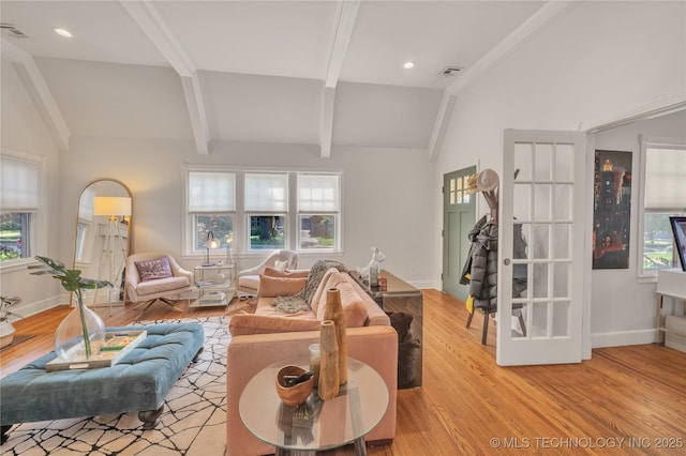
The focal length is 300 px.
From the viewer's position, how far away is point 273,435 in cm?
101

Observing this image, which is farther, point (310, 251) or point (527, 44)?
point (310, 251)

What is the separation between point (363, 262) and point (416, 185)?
1678mm

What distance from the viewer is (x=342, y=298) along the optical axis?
200 cm

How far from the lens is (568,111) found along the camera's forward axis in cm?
269

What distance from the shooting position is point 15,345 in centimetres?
295

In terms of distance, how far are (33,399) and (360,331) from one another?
183 centimetres

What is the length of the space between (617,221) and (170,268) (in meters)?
5.49

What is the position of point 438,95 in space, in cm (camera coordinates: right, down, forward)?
(148, -204, 456)

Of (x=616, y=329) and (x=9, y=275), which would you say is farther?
(x=9, y=275)

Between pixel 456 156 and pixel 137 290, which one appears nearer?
pixel 137 290

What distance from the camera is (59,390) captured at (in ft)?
5.39

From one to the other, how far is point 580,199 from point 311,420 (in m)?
2.81

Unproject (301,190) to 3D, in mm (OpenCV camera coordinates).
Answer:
(-714, -658, 5117)

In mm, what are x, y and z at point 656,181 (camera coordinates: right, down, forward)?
(3216, -478, 3033)

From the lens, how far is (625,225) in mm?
2883

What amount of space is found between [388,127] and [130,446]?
475 centimetres

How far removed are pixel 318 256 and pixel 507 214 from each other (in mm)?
3222

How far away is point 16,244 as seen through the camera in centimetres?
380

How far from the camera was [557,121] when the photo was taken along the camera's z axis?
278cm

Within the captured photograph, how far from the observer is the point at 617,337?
290 centimetres
